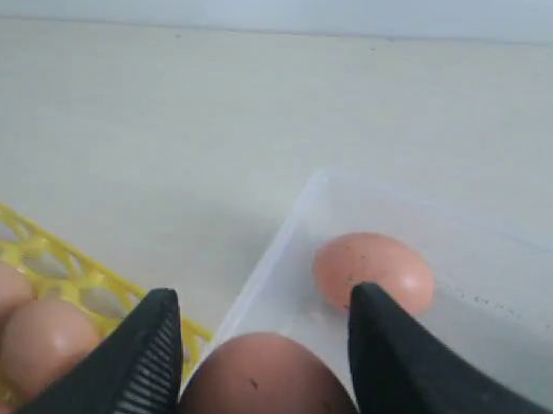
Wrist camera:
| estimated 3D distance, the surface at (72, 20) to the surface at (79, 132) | 5.9 in |
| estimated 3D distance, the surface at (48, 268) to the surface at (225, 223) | 4.3 in |
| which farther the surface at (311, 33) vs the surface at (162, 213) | the surface at (311, 33) |
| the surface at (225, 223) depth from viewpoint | 13.0 in |
